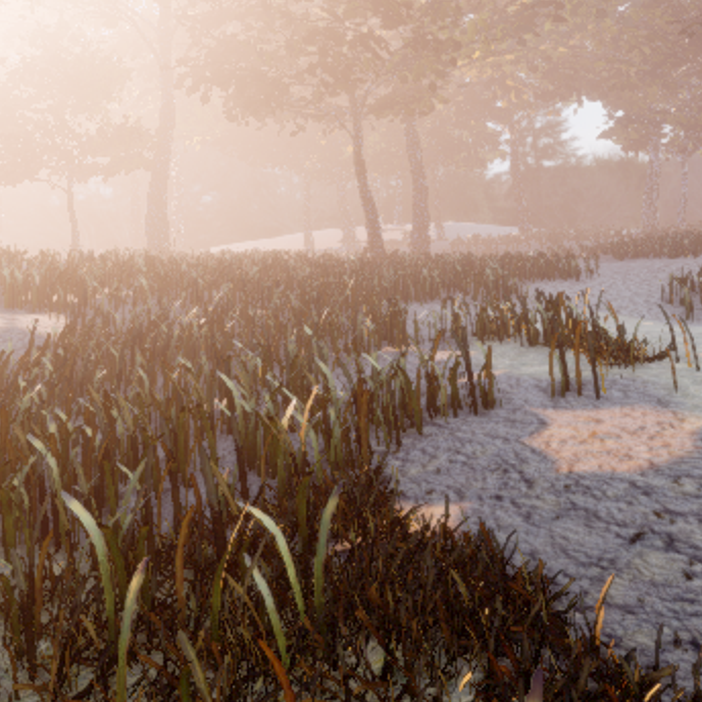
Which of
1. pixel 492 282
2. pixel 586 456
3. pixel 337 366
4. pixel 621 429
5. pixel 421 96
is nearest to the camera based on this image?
pixel 586 456

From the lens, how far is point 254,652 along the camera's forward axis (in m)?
4.15

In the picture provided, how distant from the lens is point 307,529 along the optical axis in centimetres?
542

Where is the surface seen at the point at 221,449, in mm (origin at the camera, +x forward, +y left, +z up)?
(9123, 1779, -1252)

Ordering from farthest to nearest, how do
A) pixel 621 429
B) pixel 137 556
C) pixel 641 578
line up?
1. pixel 621 429
2. pixel 641 578
3. pixel 137 556

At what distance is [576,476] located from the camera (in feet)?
22.8

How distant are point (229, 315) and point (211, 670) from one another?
11.7 meters

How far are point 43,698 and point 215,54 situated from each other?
110 feet

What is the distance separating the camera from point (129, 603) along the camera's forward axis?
3.72 metres

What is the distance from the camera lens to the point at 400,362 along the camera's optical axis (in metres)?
9.61

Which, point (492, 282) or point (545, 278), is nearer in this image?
point (492, 282)

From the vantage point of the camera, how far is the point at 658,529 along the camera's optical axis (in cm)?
569

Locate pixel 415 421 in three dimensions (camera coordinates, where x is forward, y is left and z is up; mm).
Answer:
(9539, -874, -892)

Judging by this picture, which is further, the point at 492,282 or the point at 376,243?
the point at 376,243

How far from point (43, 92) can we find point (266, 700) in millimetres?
38050

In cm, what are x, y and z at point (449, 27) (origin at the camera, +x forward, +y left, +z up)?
(3392, -548, 1800)

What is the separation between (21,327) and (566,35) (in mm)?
44423

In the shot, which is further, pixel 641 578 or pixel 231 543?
pixel 641 578

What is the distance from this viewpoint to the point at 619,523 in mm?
5864

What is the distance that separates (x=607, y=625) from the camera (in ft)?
14.8

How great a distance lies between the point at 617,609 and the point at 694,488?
223 centimetres

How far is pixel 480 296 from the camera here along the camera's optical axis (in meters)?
24.5

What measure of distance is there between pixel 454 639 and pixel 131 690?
1.99m
